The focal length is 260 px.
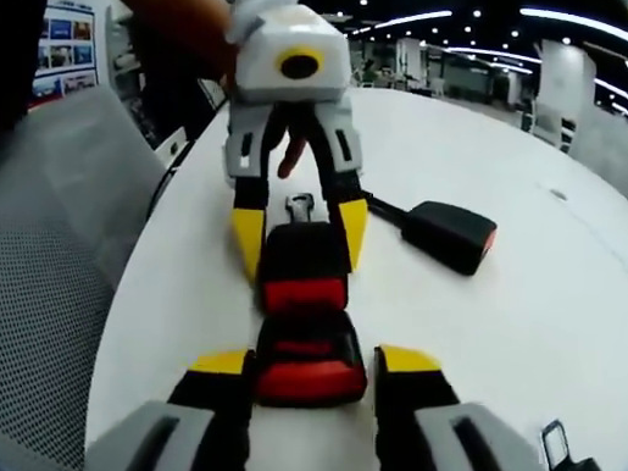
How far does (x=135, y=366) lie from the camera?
0.113 metres

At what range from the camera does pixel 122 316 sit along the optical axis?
142mm

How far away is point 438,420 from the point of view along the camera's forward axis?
0.050 meters

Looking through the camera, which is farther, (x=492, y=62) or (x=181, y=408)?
(x=492, y=62)

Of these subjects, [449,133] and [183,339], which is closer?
[183,339]

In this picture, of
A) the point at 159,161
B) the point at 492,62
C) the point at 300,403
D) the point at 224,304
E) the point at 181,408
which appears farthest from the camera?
the point at 492,62

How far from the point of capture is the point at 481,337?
0.431ft

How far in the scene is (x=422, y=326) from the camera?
0.469 ft

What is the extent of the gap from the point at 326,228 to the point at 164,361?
0.453 feet

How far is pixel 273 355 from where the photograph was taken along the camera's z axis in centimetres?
10.4

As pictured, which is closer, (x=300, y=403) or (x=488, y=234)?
(x=300, y=403)

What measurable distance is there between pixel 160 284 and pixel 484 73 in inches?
257.42

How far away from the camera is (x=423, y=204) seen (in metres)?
0.213

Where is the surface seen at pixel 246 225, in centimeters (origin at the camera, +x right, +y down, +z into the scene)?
(-4.3, -0.7, 16.2)

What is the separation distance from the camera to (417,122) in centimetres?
61.9

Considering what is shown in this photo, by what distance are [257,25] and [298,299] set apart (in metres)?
0.165

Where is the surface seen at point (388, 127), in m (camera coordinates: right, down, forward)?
(0.175, -0.251, 0.546)

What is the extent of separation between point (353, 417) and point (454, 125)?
79.9 centimetres

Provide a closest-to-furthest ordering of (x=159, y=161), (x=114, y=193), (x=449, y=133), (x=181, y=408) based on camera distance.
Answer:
(x=181, y=408) → (x=114, y=193) → (x=159, y=161) → (x=449, y=133)

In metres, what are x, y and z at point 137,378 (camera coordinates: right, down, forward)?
(-0.103, 0.085, 0.107)

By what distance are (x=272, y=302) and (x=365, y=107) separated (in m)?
0.804

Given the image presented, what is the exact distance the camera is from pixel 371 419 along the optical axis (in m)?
0.100

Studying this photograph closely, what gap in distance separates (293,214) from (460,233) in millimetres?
145
